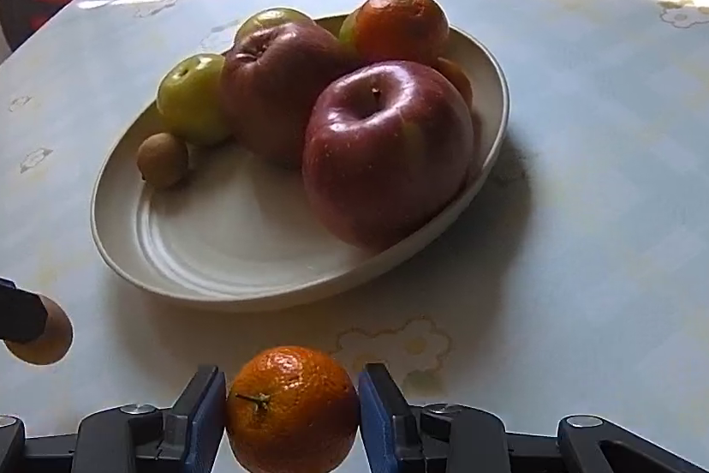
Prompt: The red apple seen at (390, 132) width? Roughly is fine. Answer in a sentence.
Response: That'd be about 6 cm.

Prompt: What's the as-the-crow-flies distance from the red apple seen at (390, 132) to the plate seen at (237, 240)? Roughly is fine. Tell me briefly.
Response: Around 10 cm, point to point.

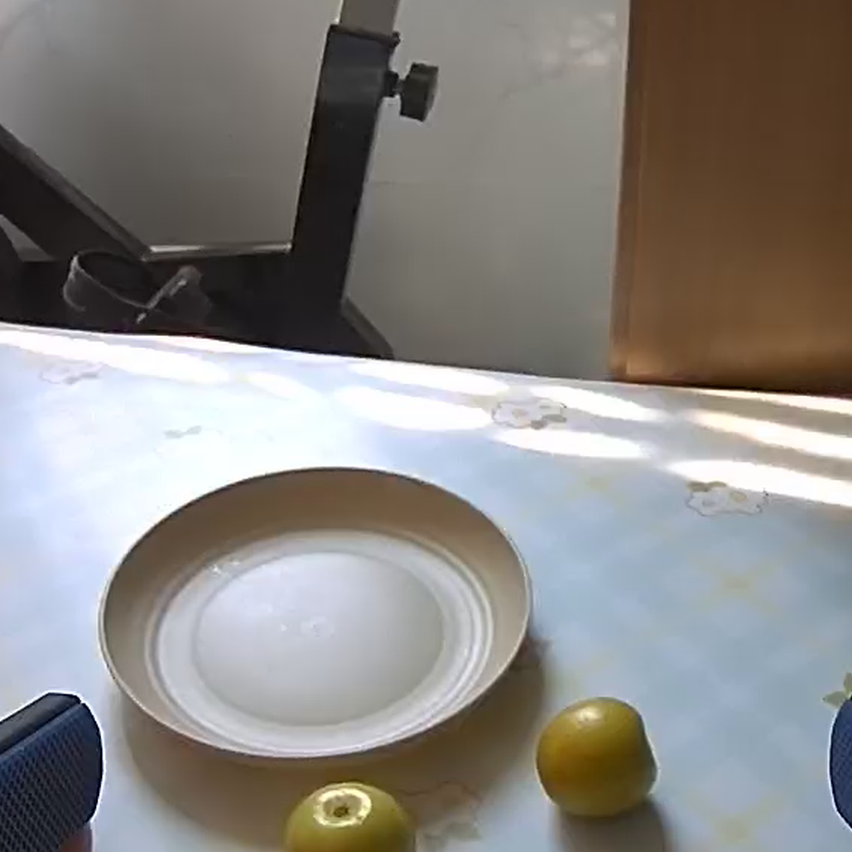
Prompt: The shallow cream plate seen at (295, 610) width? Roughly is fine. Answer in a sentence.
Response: That'd be about 20 cm.

